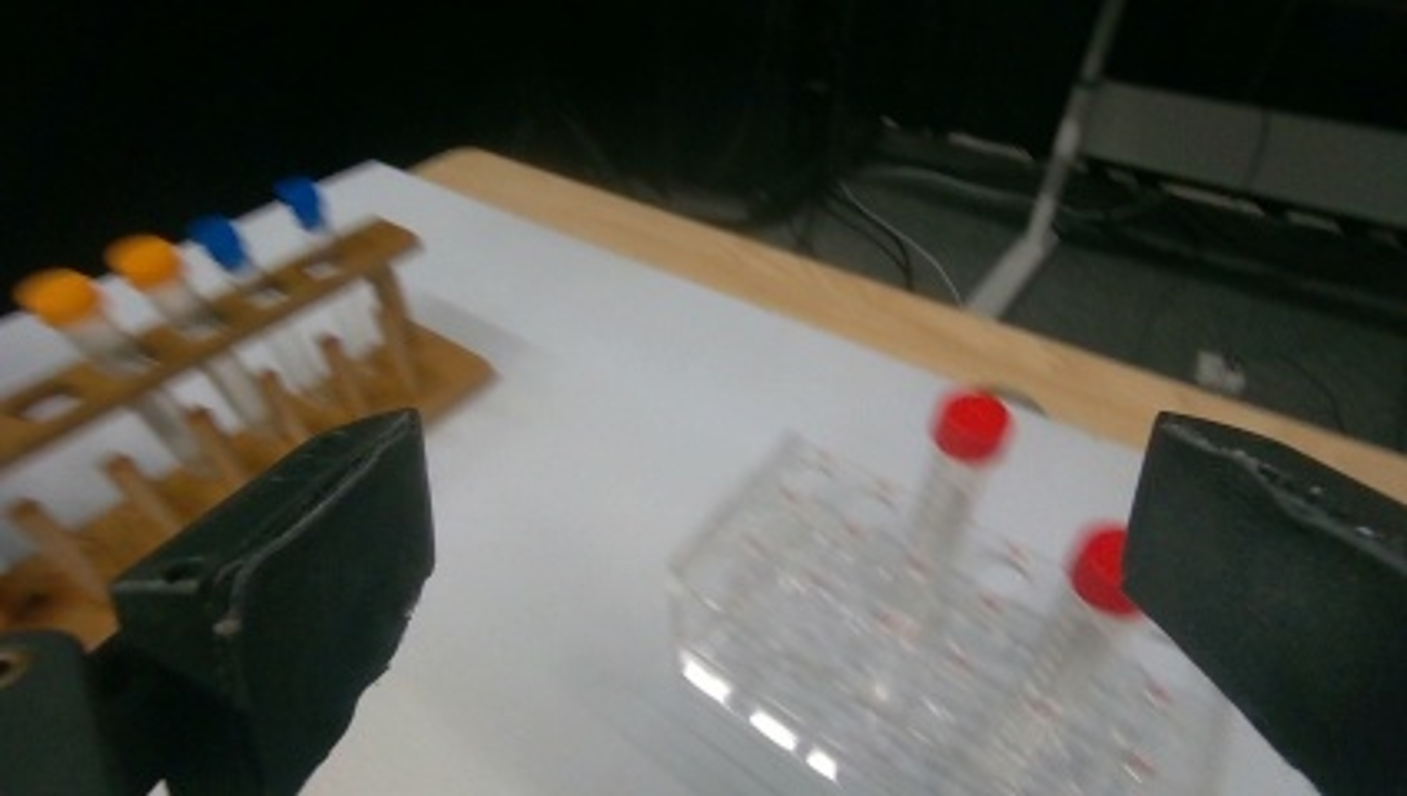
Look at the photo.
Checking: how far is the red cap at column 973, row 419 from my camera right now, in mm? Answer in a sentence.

The red cap at column 973, row 419 is at a depth of 203 mm.

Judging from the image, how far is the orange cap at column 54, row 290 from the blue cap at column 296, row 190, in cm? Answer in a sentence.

Measured in 3D, the distance from the orange cap at column 54, row 290 to the blue cap at column 296, row 190 is 10.0 cm.

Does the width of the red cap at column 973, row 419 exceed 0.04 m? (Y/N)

N

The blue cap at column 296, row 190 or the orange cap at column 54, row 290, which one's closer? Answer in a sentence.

Of the orange cap at column 54, row 290 and the blue cap at column 296, row 190, the lower depth value goes to the orange cap.

